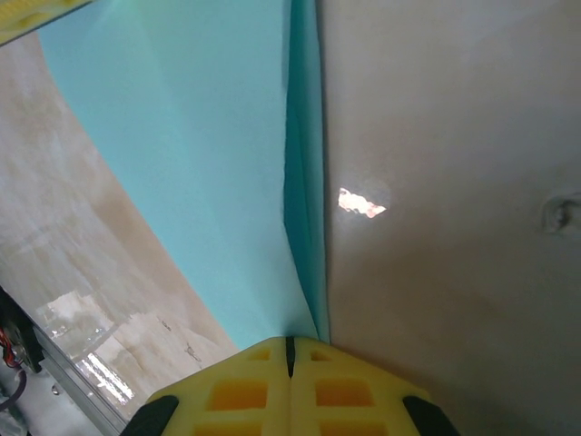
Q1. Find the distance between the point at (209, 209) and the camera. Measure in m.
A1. 0.093m

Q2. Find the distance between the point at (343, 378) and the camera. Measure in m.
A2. 0.071m

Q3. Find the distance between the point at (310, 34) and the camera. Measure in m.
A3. 0.059m

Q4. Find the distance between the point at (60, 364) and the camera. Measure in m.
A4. 0.295m

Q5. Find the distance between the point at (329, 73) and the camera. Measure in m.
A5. 0.060m

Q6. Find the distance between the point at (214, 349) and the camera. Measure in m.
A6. 0.122m

